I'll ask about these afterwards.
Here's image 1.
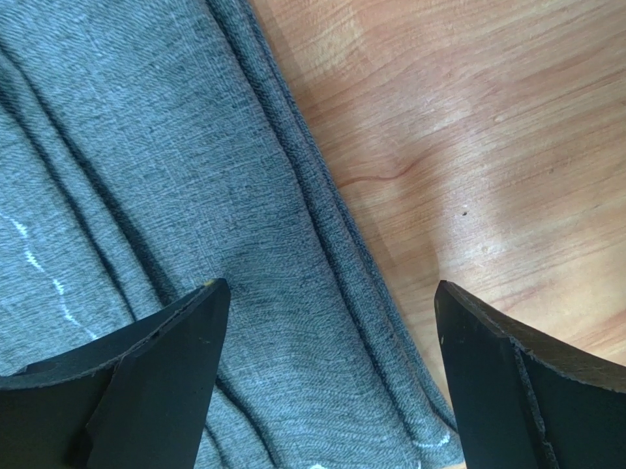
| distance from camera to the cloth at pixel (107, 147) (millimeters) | 144 |
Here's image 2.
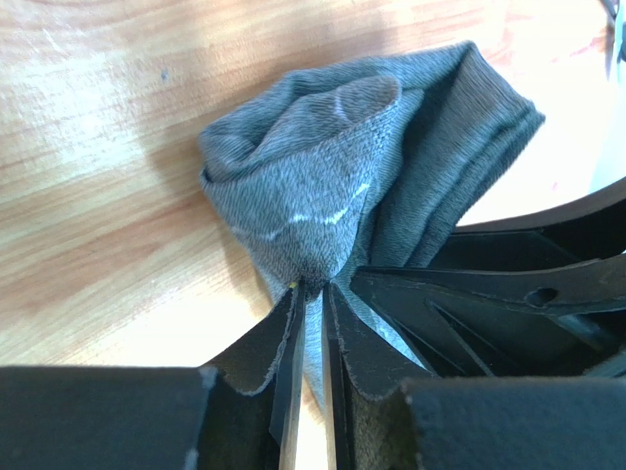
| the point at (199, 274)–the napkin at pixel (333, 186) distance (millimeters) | 65 |
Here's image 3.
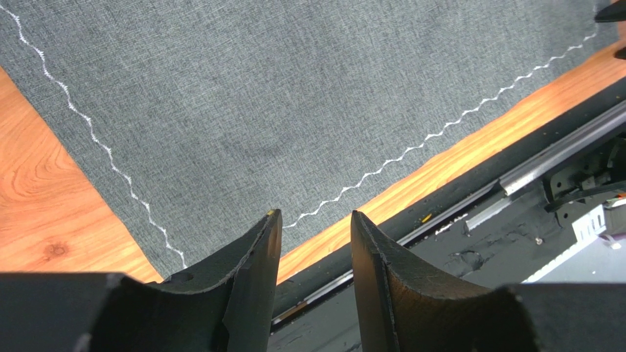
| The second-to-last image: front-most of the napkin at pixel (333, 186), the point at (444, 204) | napkin at pixel (333, 186) |
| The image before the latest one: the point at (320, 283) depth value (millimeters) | 142 |
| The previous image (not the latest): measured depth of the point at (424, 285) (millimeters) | 159 |
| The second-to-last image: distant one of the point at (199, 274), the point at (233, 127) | point at (199, 274) |
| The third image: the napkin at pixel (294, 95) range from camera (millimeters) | 251 |
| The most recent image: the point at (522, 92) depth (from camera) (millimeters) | 312 |
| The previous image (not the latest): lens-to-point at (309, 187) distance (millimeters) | 126 |
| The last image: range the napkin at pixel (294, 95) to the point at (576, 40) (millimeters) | 297 |
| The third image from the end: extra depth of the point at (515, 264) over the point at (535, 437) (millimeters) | 77 |
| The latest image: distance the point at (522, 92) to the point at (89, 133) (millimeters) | 377 |
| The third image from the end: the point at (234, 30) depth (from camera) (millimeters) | 131 |
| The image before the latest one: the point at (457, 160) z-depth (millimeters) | 144 |
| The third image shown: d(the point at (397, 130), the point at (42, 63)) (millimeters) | 262 |
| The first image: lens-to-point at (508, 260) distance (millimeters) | 150 |
